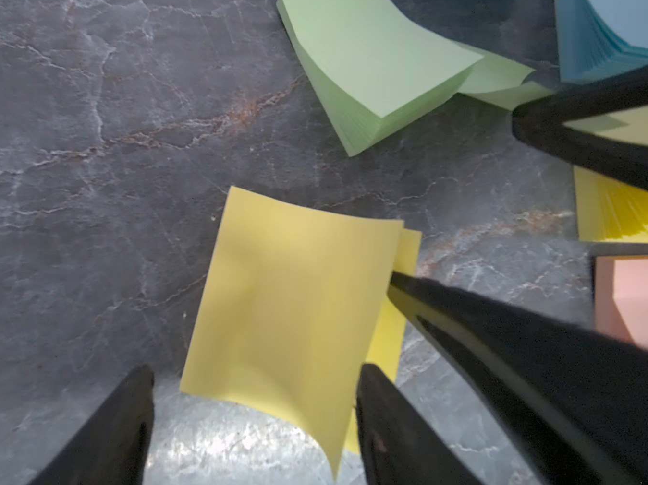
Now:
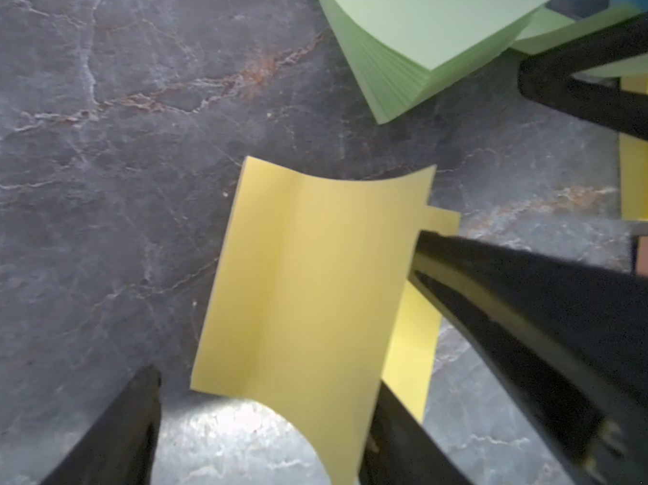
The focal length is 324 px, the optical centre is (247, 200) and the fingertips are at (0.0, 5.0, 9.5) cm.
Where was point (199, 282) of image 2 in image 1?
[189, 296]
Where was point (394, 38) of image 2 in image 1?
[354, 87]
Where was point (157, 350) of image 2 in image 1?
[151, 357]
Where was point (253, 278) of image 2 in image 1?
[236, 295]
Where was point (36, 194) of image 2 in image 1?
[50, 219]
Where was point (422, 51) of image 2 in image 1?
[375, 101]
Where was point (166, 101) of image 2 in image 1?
[162, 139]
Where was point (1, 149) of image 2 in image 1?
[22, 181]
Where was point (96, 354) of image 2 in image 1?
[97, 360]
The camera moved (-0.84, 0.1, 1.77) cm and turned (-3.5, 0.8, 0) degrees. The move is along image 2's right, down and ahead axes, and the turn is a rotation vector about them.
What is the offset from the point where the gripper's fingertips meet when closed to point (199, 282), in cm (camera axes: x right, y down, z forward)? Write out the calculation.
In image 1: (189, 296)
Lens distortion: small
Corrected for the turn = (189, 296) rotated by (3.5, -0.8, 0) degrees = (185, 275)
Shift in x = 185 - 199 = -14 px
Pixels from centre = 185 - 247 = -62 px
Depth = (focal length * move right - pixels from centre * move ahead) / shift = (324 * (-0.84) - (-62) * 1.77) / (-14) = (-272.16 - (-109.74)) / (-14) = -162.42 / (-14) = 11.6 cm
Right of the camera ~ -1.7 cm
Down from the camera ~ 2.7 cm
Offset = (right, down, depth) - fingertips = (-1.7, 2.7, 11.6) - (0.0, 5.0, 9.5) = (-1.7, -2.3, 2.1) cm
Would the fingertips close on that exact spot? no
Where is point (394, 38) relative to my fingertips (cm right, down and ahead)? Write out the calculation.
In image 1: (354, 87)
Lens distortion: small
Corrected for the turn = (354, 87) rotated by (3.5, -0.8, 0) degrees = (351, 65)
Shift in x = 351 - 394 = -43 px
Pixels from centre = 351 - 247 = 104 px
Depth = (focal length * move right - pixels from centre * move ahead) / shift = (324 * (-0.84) - 104 * 1.77) / (-43) = (-272.16 - 184.08) / (-43) = -456.24 / (-43) = 10.6 cm
Right of the camera ~ 4.8 cm
Down from the camera ~ -5.0 cm
Offset = (right, down, depth) - fingertips = (4.8, -5.0, 10.6) - (0.0, 5.0, 9.5) = (4.8, -10.0, 1.1) cm
Would the fingertips close on that exact spot? no
